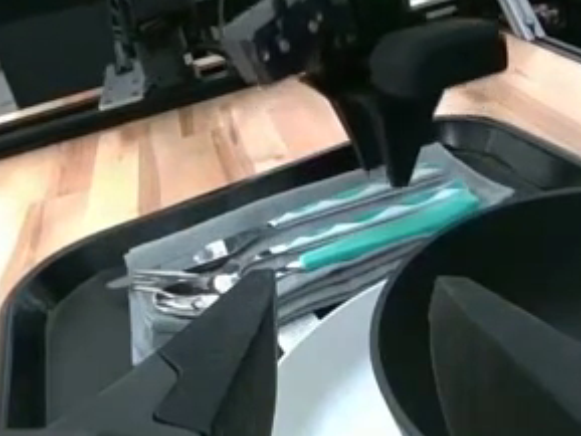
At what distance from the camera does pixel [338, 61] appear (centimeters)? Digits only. 39.4
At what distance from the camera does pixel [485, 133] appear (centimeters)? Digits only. 46.1
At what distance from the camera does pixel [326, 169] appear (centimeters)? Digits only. 47.7
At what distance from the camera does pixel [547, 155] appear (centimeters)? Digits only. 40.8
